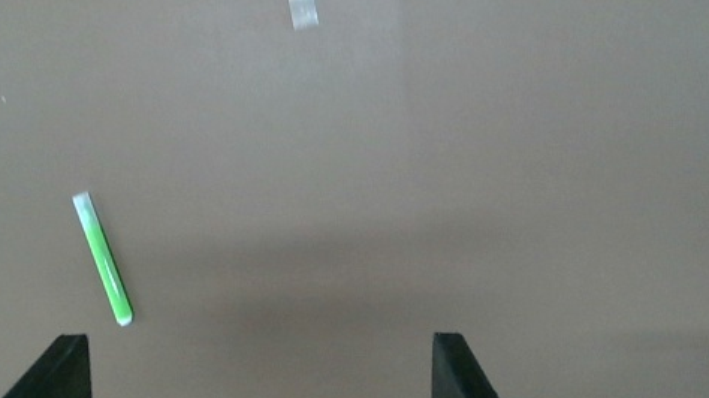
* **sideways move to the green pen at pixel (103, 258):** 17.9 cm to the left.
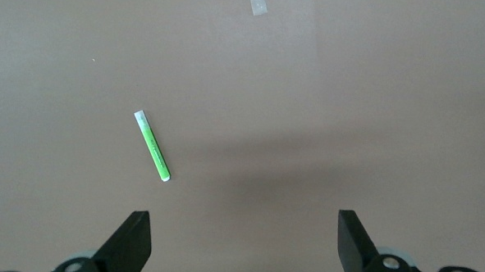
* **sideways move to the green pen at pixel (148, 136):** 19.5 cm to the left.
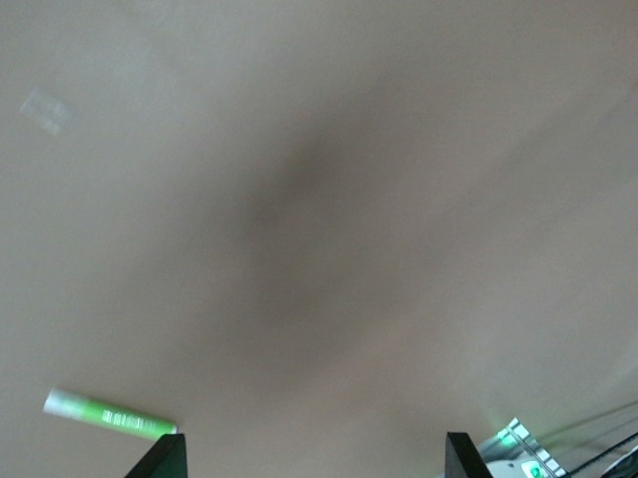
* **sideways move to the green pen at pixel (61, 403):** 27.9 cm to the left.
